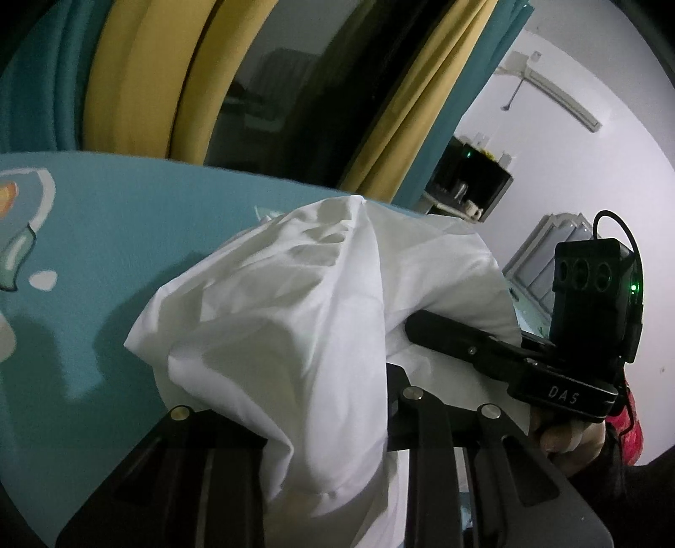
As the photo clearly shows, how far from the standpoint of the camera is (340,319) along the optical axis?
0.078 meters

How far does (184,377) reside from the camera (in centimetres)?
6.1

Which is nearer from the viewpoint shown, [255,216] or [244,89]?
[255,216]

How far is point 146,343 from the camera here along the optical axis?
0.291 ft

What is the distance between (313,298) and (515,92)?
2.449 meters

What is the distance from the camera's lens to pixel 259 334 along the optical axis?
6.8 cm

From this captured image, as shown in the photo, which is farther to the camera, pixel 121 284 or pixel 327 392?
pixel 121 284

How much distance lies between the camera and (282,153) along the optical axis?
3.652ft

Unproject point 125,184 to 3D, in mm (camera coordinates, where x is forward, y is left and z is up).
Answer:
(237, 271, 119)

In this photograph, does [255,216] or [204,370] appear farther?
[255,216]

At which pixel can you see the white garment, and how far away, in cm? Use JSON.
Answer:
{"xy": [303, 320], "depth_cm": 7.0}

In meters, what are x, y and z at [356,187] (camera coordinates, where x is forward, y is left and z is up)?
(0.963, -0.081, 0.347)

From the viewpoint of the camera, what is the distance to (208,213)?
0.937ft

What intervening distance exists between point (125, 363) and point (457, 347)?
7.99 inches

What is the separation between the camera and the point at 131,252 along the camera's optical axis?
18.5 centimetres

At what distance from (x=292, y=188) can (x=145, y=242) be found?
301mm

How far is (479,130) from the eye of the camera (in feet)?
5.234

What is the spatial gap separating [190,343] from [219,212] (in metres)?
0.271
